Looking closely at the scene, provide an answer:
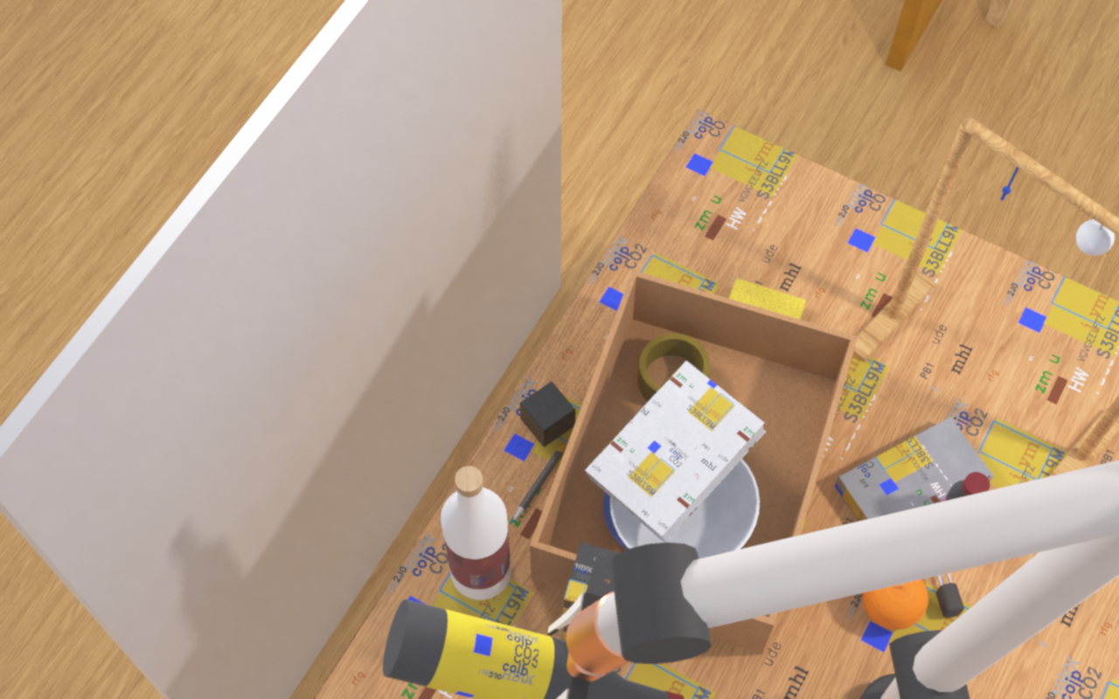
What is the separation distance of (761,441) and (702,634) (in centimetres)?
80.7

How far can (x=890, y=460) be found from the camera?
1.983 metres

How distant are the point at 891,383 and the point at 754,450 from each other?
0.213m

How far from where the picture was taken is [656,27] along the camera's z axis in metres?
3.292

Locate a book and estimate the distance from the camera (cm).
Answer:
(676, 451), 188.8 cm

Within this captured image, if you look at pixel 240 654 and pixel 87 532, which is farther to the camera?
pixel 240 654

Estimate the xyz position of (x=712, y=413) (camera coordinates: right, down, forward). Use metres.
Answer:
(0.187, 0.079, 1.898)

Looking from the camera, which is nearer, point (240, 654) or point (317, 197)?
point (317, 197)

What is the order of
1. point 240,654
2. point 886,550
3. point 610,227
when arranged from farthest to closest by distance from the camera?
point 610,227 > point 240,654 > point 886,550

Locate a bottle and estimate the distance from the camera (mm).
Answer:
(476, 537), 1755 mm

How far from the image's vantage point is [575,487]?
199.8cm

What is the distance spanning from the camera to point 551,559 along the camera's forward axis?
6.087 ft

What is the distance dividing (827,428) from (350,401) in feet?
2.321

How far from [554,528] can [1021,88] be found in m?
1.764

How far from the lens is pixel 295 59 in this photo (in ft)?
10.668

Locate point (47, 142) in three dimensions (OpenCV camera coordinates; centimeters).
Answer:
(-104.2, -42.1, 315.4)

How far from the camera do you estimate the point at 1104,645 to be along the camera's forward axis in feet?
6.251

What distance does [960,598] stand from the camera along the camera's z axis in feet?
6.233

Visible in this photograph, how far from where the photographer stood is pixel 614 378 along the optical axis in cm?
206.9
